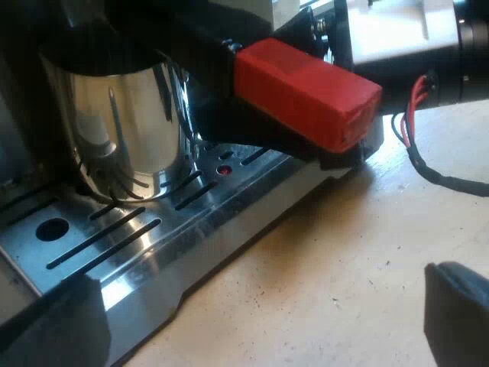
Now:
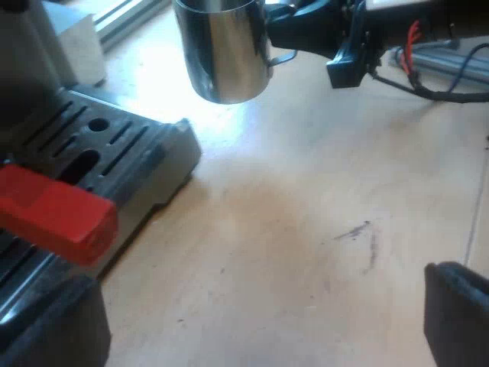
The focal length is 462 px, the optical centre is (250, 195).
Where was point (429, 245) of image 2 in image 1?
out of view
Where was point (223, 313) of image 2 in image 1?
[386, 306]
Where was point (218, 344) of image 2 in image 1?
[377, 336]
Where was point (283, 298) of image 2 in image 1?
hidden
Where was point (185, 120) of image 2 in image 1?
hidden
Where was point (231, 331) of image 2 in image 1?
[393, 327]
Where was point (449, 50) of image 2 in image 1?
out of view
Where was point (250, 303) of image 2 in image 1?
[418, 305]
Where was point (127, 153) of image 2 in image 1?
hidden
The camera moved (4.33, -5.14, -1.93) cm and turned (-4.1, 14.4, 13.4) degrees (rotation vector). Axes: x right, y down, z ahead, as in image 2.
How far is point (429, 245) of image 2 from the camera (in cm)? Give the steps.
Match in image 1: out of view, so can't triangulate
Depth by eye ≈ 39.7 cm
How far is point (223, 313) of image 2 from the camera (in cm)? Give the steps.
Match in image 1: (386, 306)
Lens distortion: small
Without the rotation = (386, 306) rotated by (4.1, -14.4, -13.4) degrees = (283, 248)
Disparity in y = 248 - 313 = -65 px
Pixels from centre = 248 - 195 = 53 px
Depth = (focal length * move down - pixels from centre * move ahead) / disparity = (462 * (-5.14) - 53 * (-1.93)) / (-65) = (-2374.68 - (-102.29)) / (-65) = -2272.39 / (-65) = 35.0 cm
